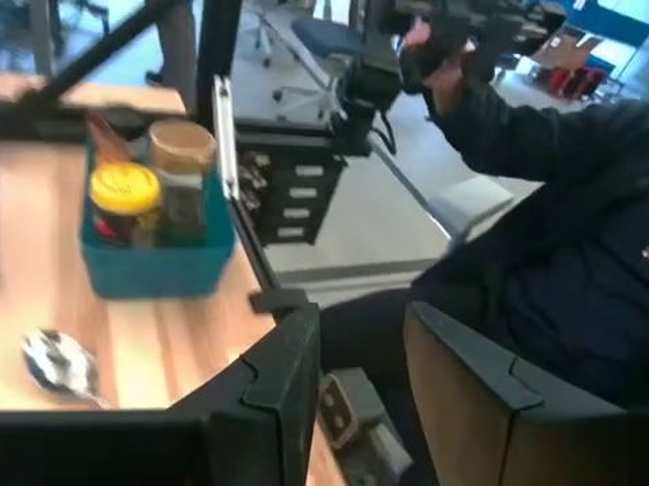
Is the spot at x=15, y=57 nearer to the camera than the spot at x=494, y=392, or the other way round?
1: the spot at x=494, y=392
2: the spot at x=15, y=57
1: the spot at x=494, y=392
How far does the camera sit from the spot at x=436, y=47?
1: 52.0 centimeters
2: 106.8 centimeters
1: 52.0 centimeters
Work out how far the spot at x=15, y=57 is from the spot at x=436, y=47.
1: 223.0 centimeters
2: 427.0 centimeters
3: 116.5 centimeters
1: 223.0 centimeters
Where along the depth axis is the spot at x=523, y=331, counting from the camera?
1: 46.2 centimeters
2: 67.9 centimeters
3: 31.5 centimeters
2: 67.9 centimeters
Is the spot at x=118, y=320 less than 70 centimeters from the camera?
1: Yes
2: No
1: Yes
How far is the spot at x=102, y=296 from me, looking through this camera?
1: 37.9 centimeters
2: 64.3 centimeters
1: 37.9 centimeters
70 centimeters: is the spot at x=210, y=278 farther than that from the camera?
1: No
2: Yes
1: No
